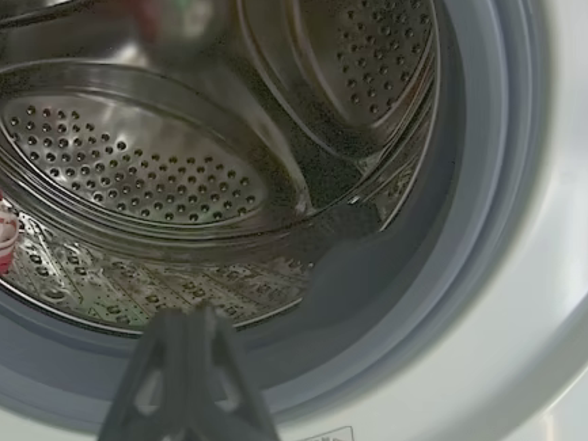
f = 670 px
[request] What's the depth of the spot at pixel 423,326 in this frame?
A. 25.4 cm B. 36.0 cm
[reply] B
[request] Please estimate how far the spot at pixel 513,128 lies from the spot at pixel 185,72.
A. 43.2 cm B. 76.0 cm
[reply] A
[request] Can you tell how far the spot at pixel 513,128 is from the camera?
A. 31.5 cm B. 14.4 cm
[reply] A
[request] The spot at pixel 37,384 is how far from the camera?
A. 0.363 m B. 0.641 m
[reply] A
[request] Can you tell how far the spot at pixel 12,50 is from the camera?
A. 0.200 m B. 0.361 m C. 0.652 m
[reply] C
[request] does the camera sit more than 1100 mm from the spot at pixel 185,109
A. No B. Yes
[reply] A
